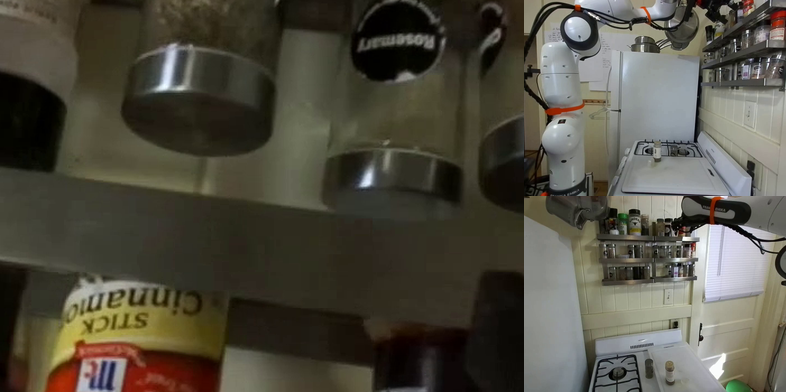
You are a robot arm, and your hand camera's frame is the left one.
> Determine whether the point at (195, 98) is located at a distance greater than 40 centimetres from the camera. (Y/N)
N
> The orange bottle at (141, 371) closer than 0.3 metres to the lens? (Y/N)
Y
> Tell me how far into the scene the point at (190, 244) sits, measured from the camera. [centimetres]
20.8 centimetres
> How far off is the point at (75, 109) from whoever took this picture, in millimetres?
305 millimetres
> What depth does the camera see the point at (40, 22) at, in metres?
0.241 metres
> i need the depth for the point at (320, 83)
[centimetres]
32.4 centimetres
